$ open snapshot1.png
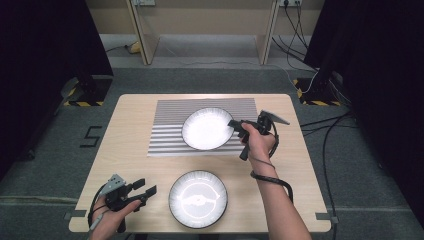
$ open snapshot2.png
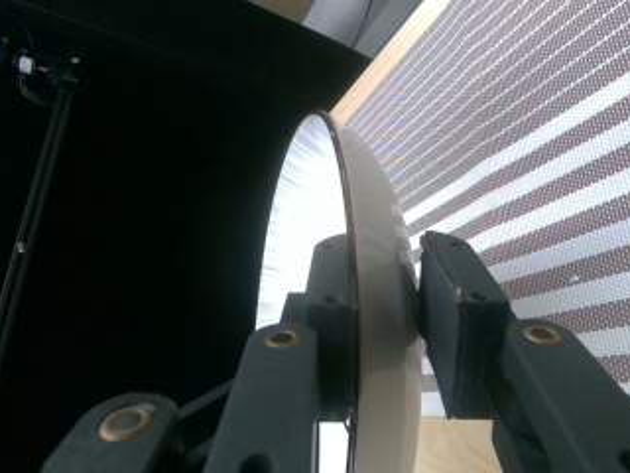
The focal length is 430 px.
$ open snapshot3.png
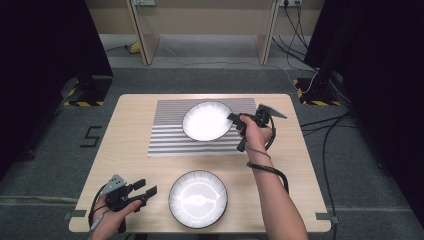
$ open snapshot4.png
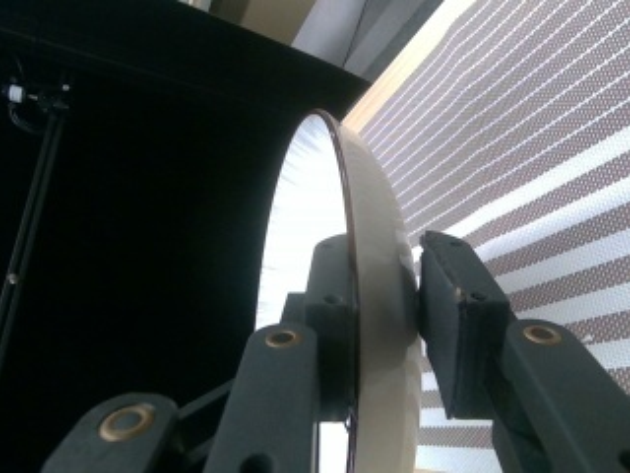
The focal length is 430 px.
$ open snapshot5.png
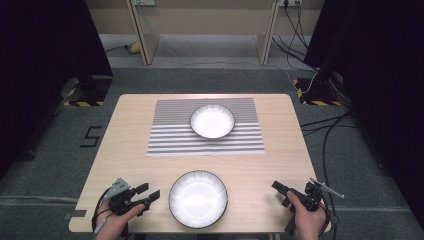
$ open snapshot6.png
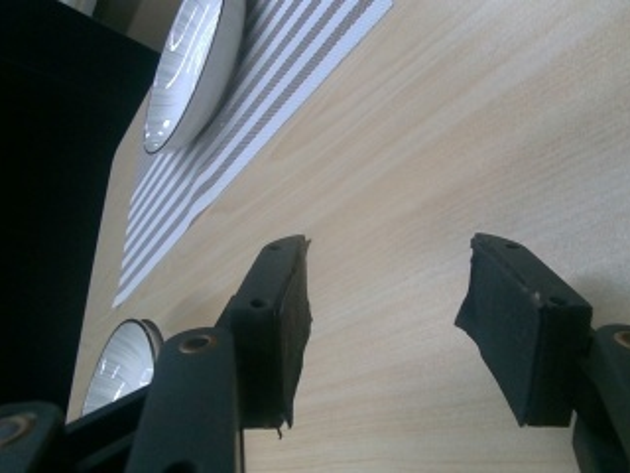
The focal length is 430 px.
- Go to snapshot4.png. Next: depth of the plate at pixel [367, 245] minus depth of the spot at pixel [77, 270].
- Around -1087 mm.
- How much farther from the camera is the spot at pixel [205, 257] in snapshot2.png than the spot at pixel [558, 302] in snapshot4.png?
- 1107 mm.
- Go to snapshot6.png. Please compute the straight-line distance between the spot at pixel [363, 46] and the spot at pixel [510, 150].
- Around 112 mm.
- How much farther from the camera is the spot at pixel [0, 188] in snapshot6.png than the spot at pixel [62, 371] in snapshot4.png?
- 214 mm.
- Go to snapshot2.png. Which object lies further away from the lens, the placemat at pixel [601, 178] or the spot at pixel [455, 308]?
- The placemat at pixel [601, 178].
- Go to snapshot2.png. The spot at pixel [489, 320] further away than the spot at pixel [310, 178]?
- No.
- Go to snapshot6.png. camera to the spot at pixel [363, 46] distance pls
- Around 212 mm.
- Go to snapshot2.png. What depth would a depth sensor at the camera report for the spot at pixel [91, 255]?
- Around 1193 mm.
